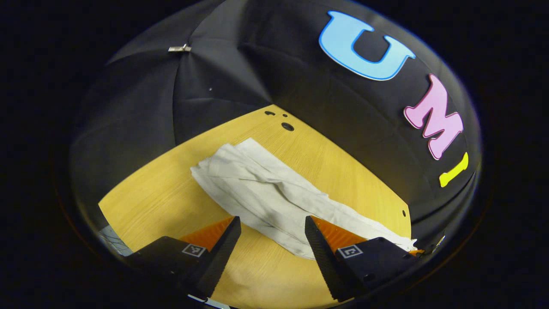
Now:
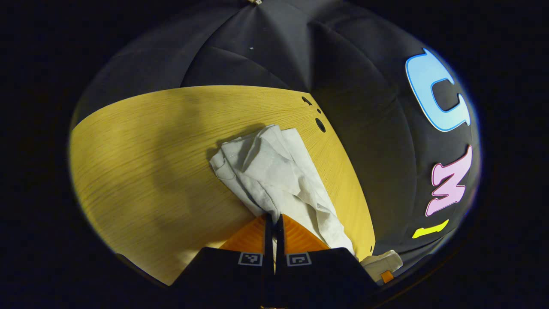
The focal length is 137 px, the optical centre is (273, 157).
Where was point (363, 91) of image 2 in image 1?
[306, 83]
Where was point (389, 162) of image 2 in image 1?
[363, 127]
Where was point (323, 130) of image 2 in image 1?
[291, 129]
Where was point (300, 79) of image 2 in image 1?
[259, 97]
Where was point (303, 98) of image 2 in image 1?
[266, 112]
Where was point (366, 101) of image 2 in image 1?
[313, 89]
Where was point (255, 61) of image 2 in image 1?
[219, 98]
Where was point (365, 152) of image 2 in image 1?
[339, 129]
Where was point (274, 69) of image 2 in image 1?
[236, 98]
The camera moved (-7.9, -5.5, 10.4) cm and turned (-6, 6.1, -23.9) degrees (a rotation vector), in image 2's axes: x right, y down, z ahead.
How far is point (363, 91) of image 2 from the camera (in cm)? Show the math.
Same point in image 1: (306, 83)
Lens distortion: too large to triangulate
Depth by eye ≈ 31.3 cm
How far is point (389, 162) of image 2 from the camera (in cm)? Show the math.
Same point in image 1: (363, 127)
Lens distortion: too large to triangulate
Depth by eye ≈ 35.0 cm
